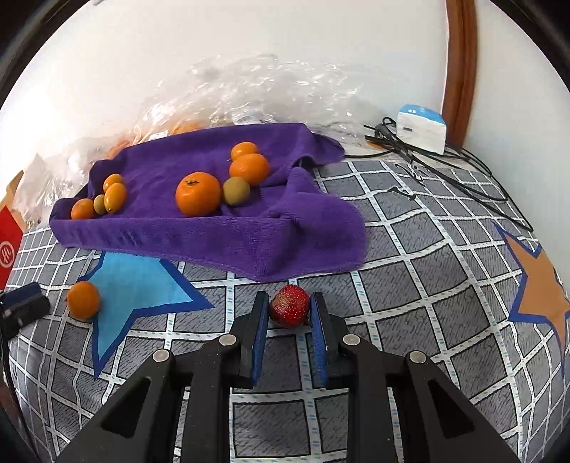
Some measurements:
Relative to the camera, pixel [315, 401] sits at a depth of 9.2 cm.
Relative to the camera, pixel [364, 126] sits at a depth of 34.8 cm.
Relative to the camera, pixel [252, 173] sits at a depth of 20.1 cm.
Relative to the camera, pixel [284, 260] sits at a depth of 14.1 cm.
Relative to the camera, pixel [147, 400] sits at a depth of 4.2 cm.
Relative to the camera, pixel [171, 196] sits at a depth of 21.9 cm.
